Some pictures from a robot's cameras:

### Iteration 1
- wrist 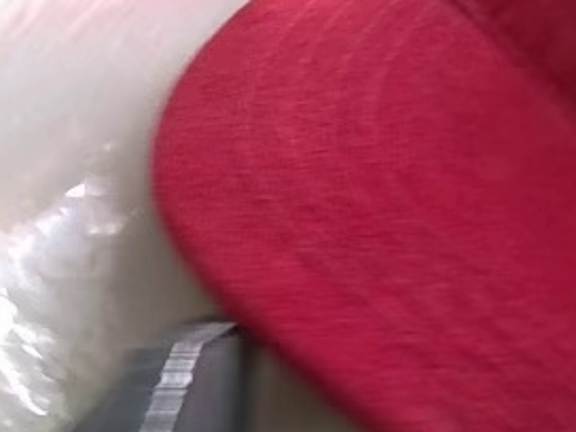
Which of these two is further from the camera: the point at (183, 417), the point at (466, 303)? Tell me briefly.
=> Probably the point at (466, 303).

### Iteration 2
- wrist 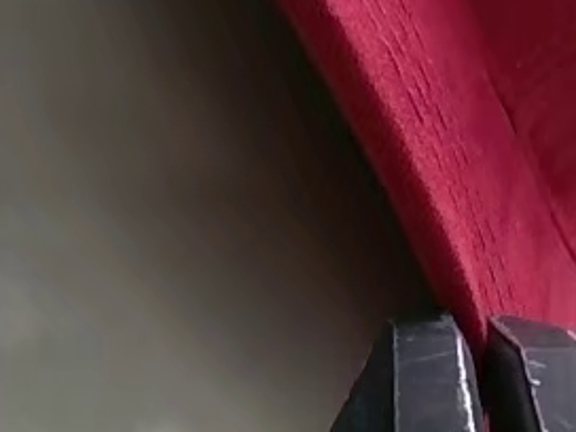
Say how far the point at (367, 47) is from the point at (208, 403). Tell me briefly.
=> Roughly 5.2 centimeters.
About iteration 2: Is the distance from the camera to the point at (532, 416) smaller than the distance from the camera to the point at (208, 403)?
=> yep
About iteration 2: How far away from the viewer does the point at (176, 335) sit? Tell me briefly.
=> Close to 11.7 centimeters.
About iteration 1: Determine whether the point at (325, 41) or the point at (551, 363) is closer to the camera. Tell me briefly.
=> Going with the point at (551, 363).
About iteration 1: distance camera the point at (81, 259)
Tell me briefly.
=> The depth is 11.7 centimeters.
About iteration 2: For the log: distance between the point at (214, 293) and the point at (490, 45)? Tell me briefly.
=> ~7.6 centimeters
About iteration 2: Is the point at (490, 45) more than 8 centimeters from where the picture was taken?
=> yep
